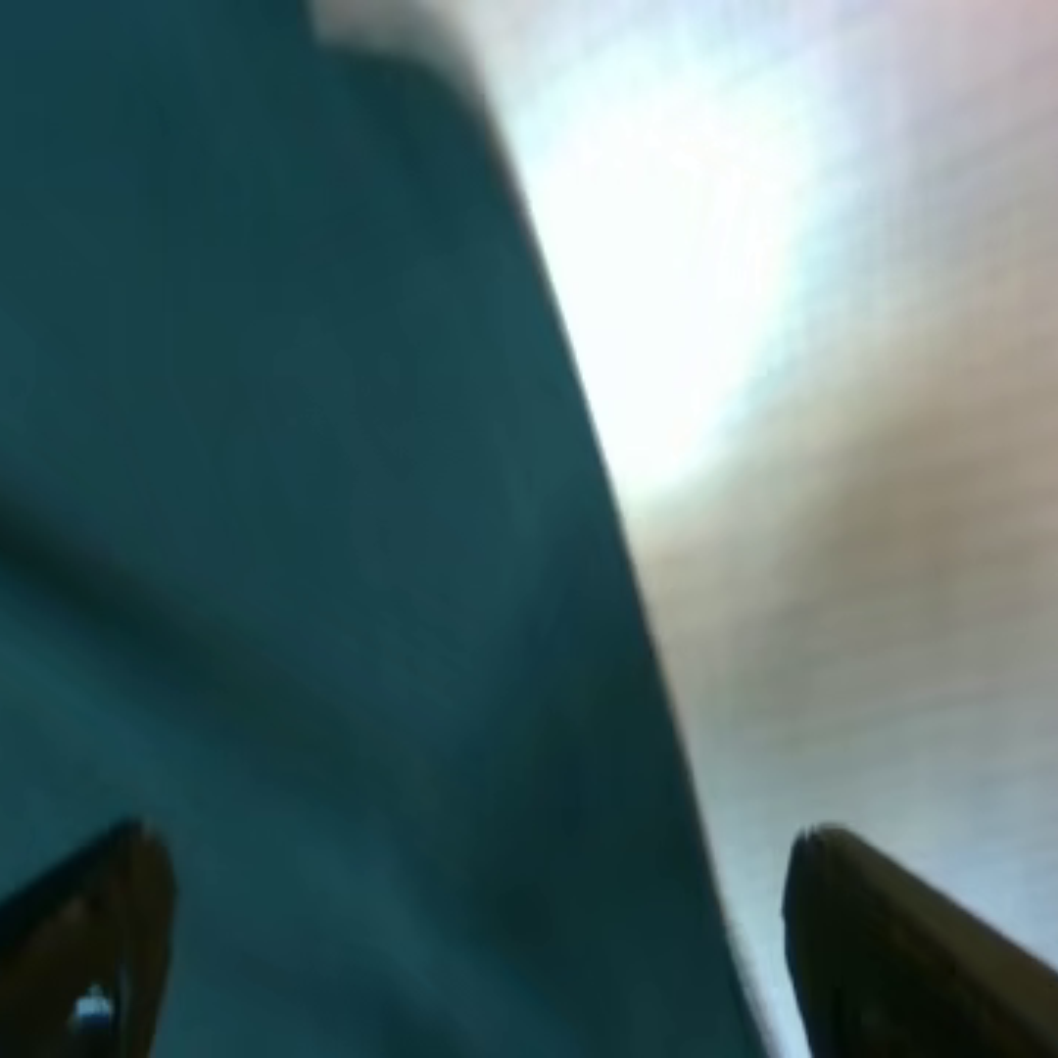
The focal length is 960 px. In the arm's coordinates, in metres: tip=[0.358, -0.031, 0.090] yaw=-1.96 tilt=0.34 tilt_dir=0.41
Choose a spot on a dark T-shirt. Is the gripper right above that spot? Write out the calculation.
Dark T-shirt: pixel (83, 512)
Going straight down, the gripper lands at: (601, 606)
Gap right in the image ≈ -0.119 m
Gap up in the image ≈ 0.013 m
Image right, in the arm's axes = (cos(yaw), sin(yaw)) = (cos(-1.96), sin(-1.96)) = (-0.379, -0.925)
Image up, in the arm's axes = (-sin(yaw), cos(yaw)) = (0.925, -0.379)
Move = gap right · image right + gap up · image up = -0.119 · (-0.379, -0.925) + 0.013 · (0.925, -0.379) = (0.057, 0.105) m
New position = tip + move = (0.358, -0.031) + (0.057, 0.105) = (0.415, 0.074) m
Length of the move = √(0.057² + 0.105²) = 0.119 m
Lined up (within 0.02 m)? 0.119 ≥ 0.02, so no
